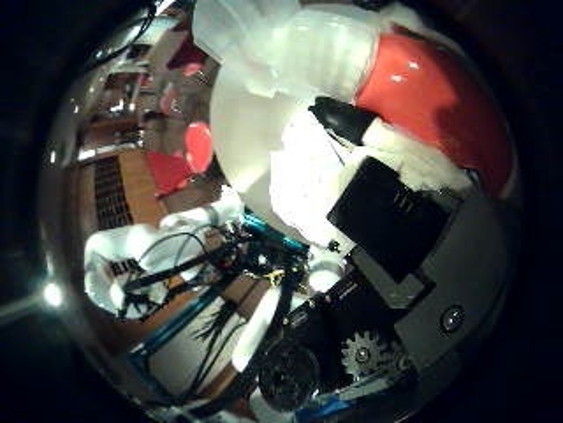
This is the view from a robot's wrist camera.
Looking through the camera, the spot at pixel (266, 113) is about 0.357 m away.
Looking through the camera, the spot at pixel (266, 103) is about 0.347 m away.
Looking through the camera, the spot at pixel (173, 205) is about 2.286 m away.
